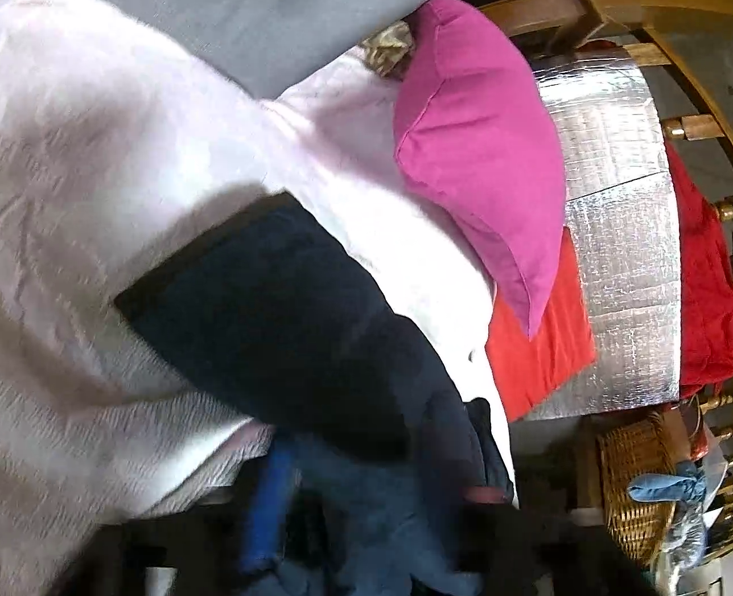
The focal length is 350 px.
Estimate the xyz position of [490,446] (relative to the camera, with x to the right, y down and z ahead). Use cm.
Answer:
(13.4, 15.3, 32.7)

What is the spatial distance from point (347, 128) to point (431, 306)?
0.223 meters

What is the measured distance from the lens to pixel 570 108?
627 millimetres

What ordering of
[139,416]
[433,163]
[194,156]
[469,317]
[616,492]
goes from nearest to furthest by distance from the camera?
[139,416] < [194,156] < [433,163] < [469,317] < [616,492]

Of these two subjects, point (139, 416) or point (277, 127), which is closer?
point (139, 416)

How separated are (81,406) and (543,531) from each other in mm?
139

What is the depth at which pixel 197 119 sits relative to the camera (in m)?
0.175

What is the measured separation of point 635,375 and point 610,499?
38.5 cm

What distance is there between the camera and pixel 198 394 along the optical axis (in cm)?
12.3

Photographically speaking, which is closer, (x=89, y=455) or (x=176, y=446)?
(x=89, y=455)

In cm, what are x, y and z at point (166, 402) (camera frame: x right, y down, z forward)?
(-7.5, 3.7, 11.0)

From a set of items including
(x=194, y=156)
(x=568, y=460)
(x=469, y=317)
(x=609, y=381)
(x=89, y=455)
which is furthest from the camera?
(x=568, y=460)

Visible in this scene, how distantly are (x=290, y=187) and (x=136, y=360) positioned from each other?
175mm

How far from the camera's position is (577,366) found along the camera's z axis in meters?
0.827

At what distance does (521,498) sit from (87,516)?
4.474ft

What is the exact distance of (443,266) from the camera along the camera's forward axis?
39.9cm

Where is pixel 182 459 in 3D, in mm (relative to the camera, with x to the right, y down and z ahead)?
(-68, 59, 107)

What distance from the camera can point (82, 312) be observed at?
95 millimetres

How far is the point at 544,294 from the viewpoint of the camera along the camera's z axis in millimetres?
423

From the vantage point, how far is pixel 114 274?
11.1cm

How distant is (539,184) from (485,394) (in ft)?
1.225

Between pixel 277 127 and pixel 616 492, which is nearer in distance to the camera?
pixel 277 127

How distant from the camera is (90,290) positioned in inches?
3.95
